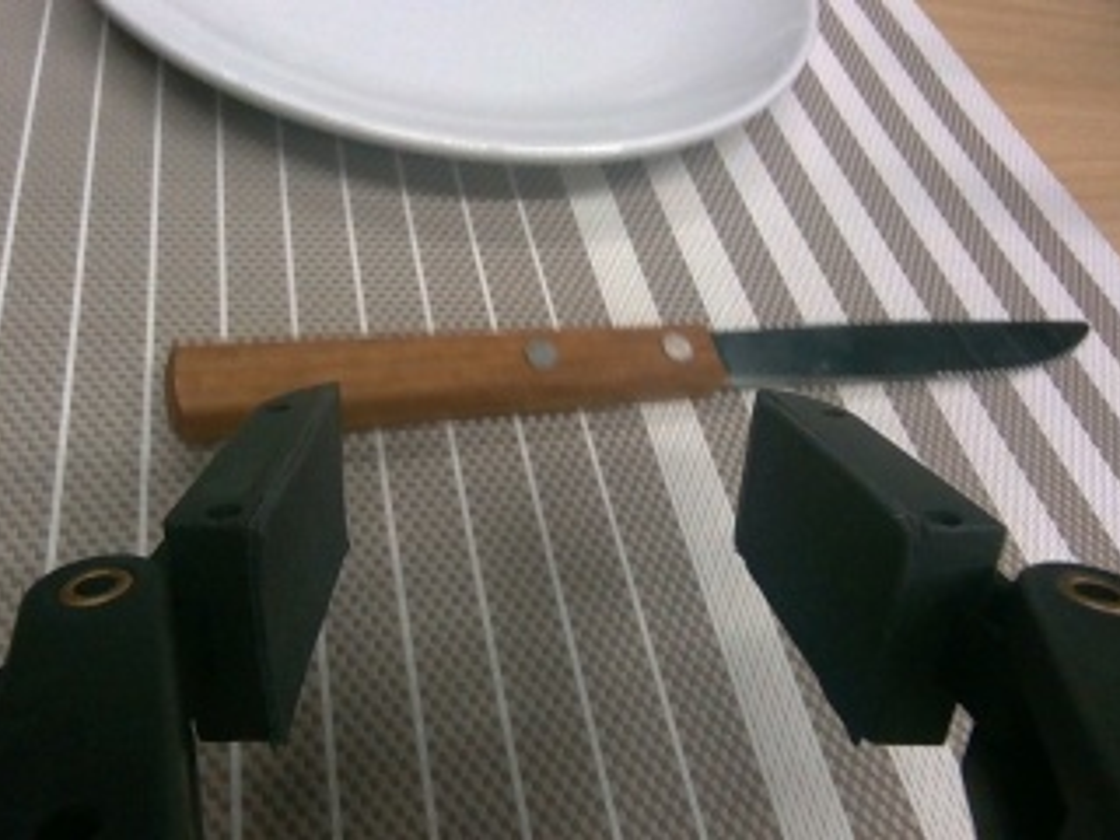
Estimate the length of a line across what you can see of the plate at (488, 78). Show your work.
True size ≈ 13.3 cm
Edge pixels: (211, 82), (789, 82)
Apparent size = 789 − 211 = 578 px
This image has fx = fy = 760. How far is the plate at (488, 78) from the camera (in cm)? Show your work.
Distance = focal length × true size / apparent size = 760 × 13.3 / 578 = 17.5 cm
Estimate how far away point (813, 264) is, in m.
0.177
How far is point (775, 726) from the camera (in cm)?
11.8
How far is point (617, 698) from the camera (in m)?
0.116
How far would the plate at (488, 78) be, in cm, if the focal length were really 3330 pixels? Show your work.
Distance = focal length × true size / apparent size = 3330 × 13.3 / 578 = 76.6 cm
